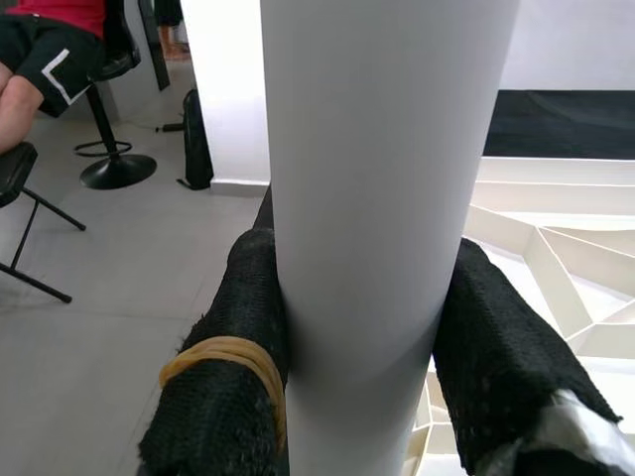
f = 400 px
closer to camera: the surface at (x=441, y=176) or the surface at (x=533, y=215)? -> the surface at (x=441, y=176)
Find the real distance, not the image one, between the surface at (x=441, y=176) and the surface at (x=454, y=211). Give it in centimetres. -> ~0.8 cm
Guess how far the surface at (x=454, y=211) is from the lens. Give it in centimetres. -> ~6.1 cm
